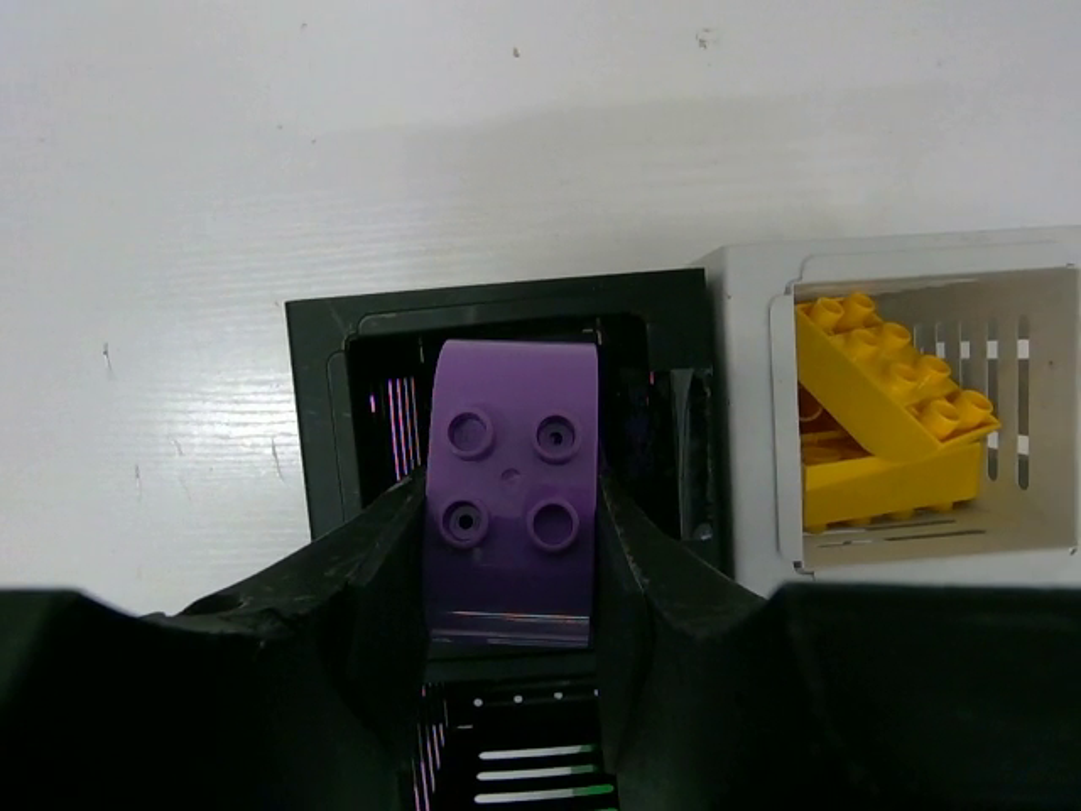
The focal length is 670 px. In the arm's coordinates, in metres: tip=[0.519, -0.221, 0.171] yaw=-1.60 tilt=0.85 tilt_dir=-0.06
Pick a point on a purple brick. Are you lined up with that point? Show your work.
Purple brick: pixel (512, 507)
Going straight down, the gripper lands at: (513, 485)
Offset right in the image ≈ 0.000 m
Offset up in the image ≈ 0.000 m
Image right, in the arm's axes = (cos(yaw), sin(yaw)) = (cos(-1.60), sin(-1.60)) = (-0.029, -1.000)
Image up, in the arm's axes = (-sin(yaw), cos(yaw)) = (1.000, -0.029)
Move = offset right · image right + offset up · image up = 0.000 · (-0.029, -1.000) + 0.000 · (1.000, -0.029) = (0.000, 0.000) m
New position = tip + move = (0.519, -0.221) + (0.000, 0.000) = (0.519, -0.221) m
Distance to move = √(0.000² + 0.000²) = 0.000 m
Lined up (within 0.02 m)? 0.000 < 0.02, so yes
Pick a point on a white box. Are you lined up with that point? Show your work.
White box: pixel (752, 423)
Going straight down, the gripper lands at: (513, 485)
Offset right in the image ≈ 0.062 m
Offset up in the image ≈ 0.014 m
Image right, in the arm's axes = (cos(yaw), sin(yaw)) = (cos(-1.60), sin(-1.60)) = (-0.029, -1.000)
Image up, in the arm's axes = (-sin(yaw), cos(yaw)) = (1.000, -0.029)
Move = offset right · image right + offset up · image up = 0.062 · (-0.029, -1.000) + 0.014 · (1.000, -0.029) = (0.012, -0.062) m
New position = tip + move = (0.519, -0.221) + (0.012, -0.062) = (0.531, -0.283) m
Distance to move = √(0.012² + (-0.062)²) = 0.063 m
Lined up (within 0.02 m)? 0.063 ≥ 0.02, so no
